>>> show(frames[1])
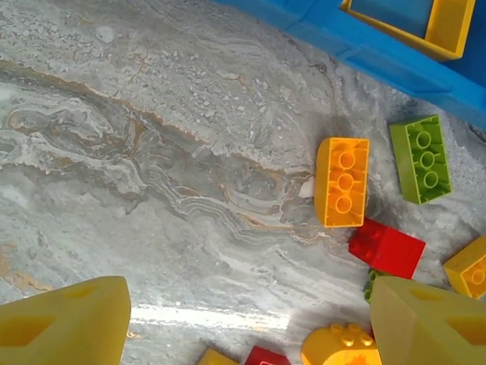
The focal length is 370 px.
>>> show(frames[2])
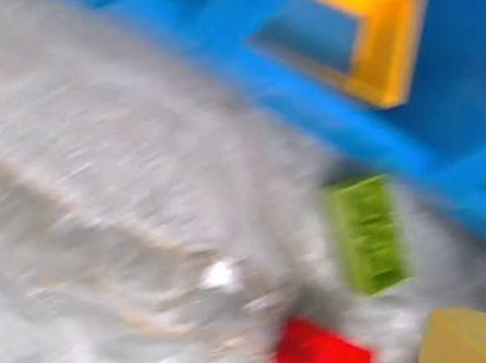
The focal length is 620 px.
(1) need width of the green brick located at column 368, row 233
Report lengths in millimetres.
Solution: 37 mm
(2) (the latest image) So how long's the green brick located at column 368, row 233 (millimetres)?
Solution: 69 mm
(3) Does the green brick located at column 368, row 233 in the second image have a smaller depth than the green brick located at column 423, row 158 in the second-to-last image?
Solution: no
